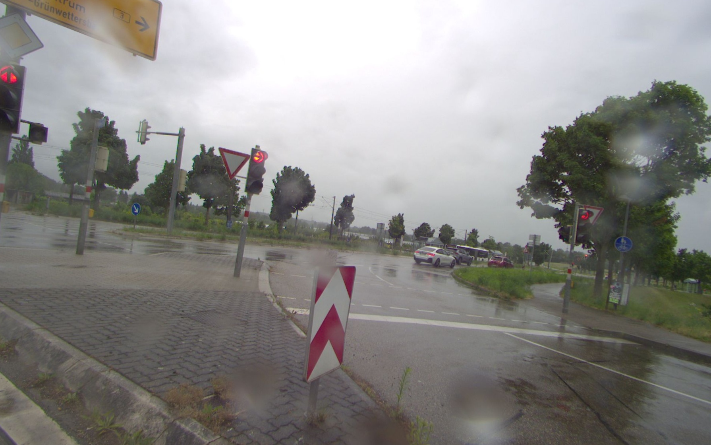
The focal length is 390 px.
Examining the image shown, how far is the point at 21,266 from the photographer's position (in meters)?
7.49

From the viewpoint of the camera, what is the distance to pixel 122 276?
794cm

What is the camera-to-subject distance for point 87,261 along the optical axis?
9291mm

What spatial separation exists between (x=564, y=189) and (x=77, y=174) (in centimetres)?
3979

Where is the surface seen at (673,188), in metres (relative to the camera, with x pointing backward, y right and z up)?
(-16.16, 13.02, 1.33)

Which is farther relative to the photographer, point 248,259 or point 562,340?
point 248,259

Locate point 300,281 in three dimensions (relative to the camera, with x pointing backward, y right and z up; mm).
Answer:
(-11856, -1664, -1716)

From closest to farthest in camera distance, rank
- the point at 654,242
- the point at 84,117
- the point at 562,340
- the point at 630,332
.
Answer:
1. the point at 562,340
2. the point at 630,332
3. the point at 654,242
4. the point at 84,117

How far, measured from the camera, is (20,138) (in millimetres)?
7081

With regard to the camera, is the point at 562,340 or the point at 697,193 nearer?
the point at 562,340

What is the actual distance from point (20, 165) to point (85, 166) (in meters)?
33.1

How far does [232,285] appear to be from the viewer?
9.05 m

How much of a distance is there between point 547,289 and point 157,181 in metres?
51.6

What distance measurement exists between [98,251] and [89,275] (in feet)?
15.6

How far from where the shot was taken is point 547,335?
886 cm

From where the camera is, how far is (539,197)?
20.4 metres

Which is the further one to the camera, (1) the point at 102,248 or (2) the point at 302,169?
(2) the point at 302,169

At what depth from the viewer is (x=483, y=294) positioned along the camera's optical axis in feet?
56.9

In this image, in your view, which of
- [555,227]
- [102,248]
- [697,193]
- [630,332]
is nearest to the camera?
[630,332]

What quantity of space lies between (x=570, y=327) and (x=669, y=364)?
10.6ft

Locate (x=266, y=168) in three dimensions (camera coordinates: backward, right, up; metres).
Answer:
(-10.24, -2.33, 1.37)

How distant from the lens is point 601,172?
17.1 m

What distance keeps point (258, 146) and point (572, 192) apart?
1414 cm
